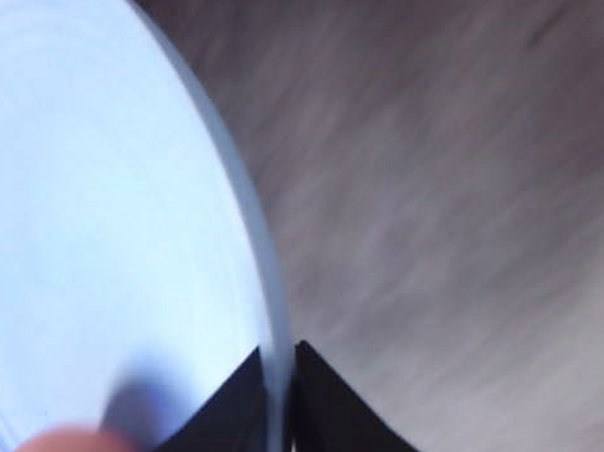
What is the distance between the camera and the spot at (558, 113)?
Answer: 0.183 meters
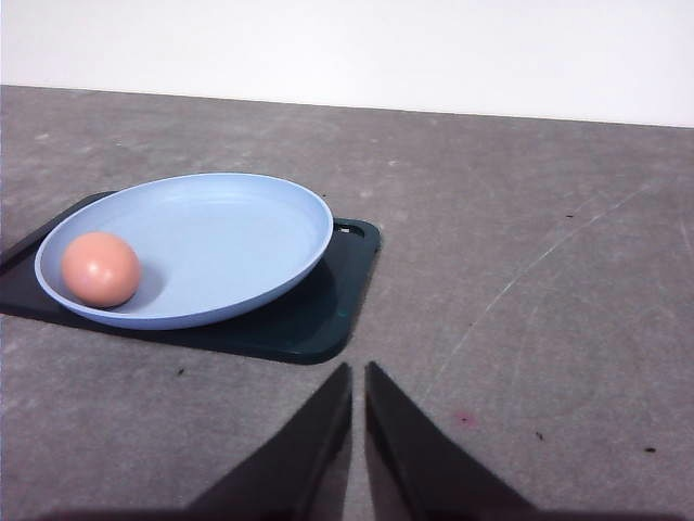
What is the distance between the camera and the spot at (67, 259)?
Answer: 0.301 meters
